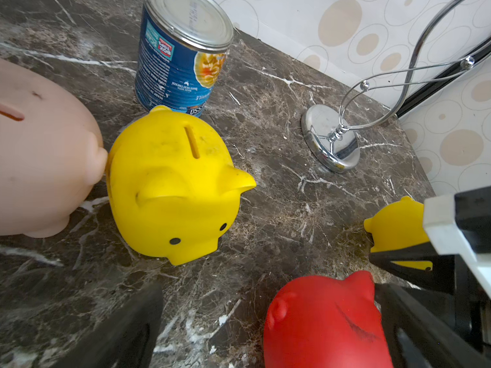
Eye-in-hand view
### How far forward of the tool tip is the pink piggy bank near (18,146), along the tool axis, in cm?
4.7 centimeters along the approach axis.

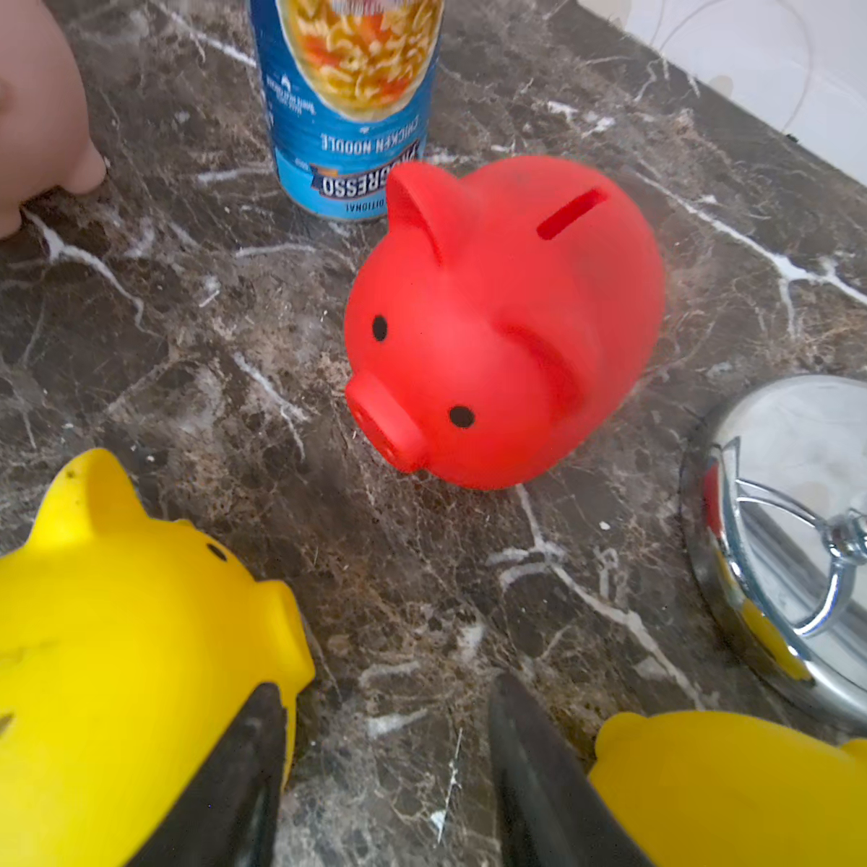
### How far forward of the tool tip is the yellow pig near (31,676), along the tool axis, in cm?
0.7 centimeters along the approach axis.

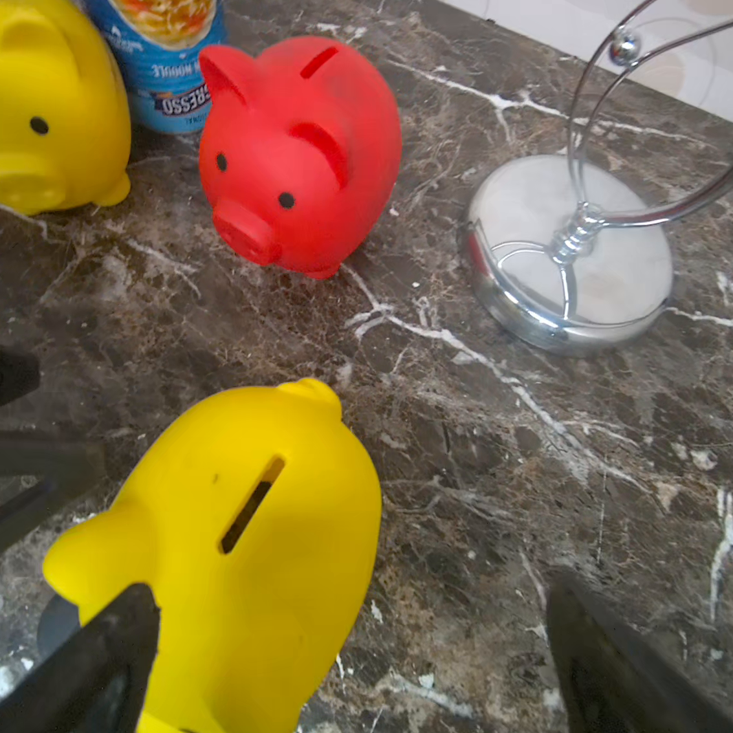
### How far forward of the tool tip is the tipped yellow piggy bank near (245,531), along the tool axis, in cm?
3.6 centimeters along the approach axis.

